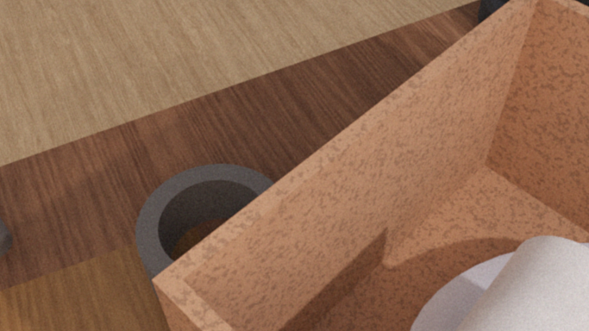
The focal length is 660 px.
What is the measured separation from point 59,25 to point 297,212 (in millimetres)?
1752

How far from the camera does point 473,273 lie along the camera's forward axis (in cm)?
40.7

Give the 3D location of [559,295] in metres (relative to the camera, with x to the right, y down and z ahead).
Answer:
(0.119, 0.058, 0.293)

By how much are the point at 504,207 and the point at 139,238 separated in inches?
10.85

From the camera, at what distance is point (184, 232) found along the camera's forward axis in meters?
0.500

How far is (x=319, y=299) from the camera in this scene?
42.6cm

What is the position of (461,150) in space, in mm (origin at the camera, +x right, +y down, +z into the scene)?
(120, -11, 469)

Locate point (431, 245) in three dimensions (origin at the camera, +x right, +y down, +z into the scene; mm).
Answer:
(102, 59, 488)

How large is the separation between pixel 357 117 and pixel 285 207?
0.899 feet

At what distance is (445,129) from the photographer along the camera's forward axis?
420 millimetres

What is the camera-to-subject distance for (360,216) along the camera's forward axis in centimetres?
39.7

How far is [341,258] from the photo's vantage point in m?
0.414

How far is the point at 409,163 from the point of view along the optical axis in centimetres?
40.6

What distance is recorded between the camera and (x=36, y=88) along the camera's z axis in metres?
1.730

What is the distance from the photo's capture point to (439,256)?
482 mm

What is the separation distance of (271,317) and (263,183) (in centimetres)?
11.7

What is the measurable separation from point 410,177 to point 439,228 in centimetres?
9.3
